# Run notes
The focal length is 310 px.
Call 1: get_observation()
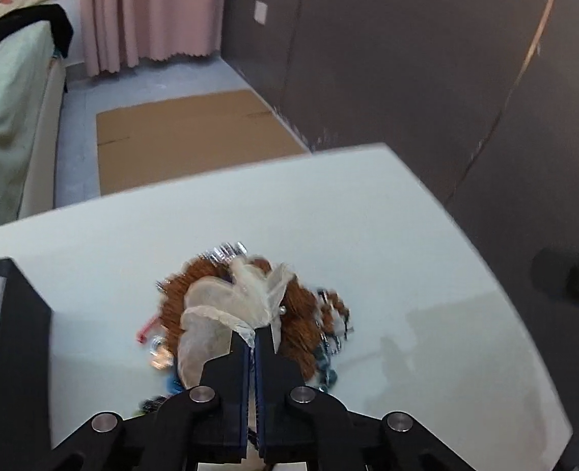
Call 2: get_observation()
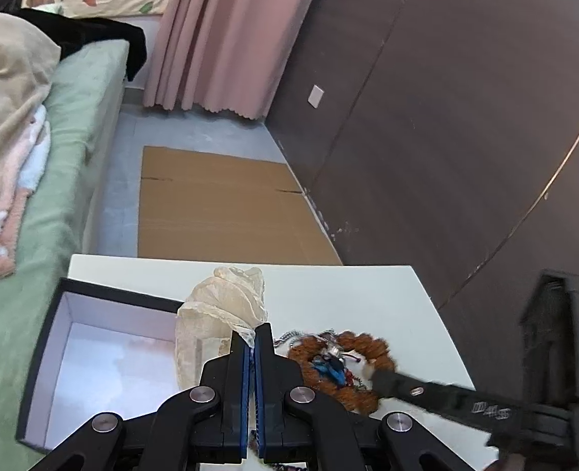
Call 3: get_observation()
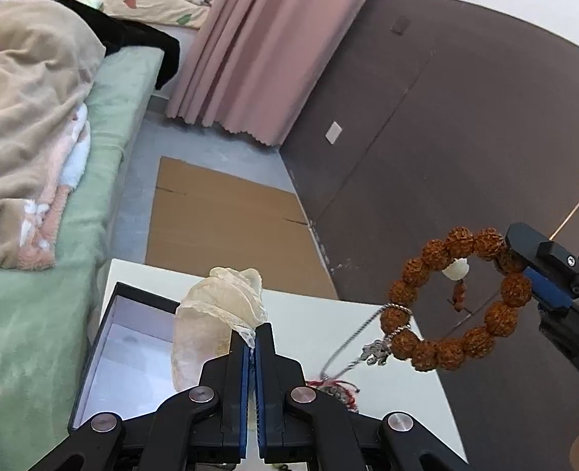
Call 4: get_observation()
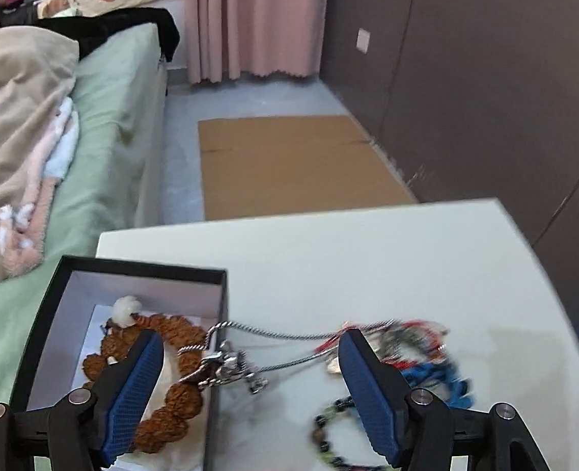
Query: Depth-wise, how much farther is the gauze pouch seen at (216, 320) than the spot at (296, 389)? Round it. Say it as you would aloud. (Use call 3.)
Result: Four centimetres
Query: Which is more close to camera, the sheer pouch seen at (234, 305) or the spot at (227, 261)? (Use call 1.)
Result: The sheer pouch seen at (234, 305)
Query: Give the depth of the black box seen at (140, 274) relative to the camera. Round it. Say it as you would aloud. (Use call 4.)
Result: Sixteen centimetres
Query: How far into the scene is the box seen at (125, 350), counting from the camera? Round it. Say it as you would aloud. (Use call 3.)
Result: Twenty-two centimetres
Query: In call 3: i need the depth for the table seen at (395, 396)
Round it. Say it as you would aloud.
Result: Thirty-four centimetres
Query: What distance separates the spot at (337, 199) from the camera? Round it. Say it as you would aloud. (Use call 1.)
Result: Twenty-six centimetres
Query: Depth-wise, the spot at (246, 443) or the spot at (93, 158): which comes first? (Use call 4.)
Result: The spot at (246, 443)
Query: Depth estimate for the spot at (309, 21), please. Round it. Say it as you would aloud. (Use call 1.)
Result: Eighty-three centimetres
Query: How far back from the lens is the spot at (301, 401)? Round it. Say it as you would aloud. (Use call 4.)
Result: Eighteen centimetres
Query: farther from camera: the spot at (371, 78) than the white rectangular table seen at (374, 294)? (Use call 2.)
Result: Yes
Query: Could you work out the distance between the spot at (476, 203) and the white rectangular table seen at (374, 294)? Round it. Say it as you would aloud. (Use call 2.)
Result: Forty-nine centimetres
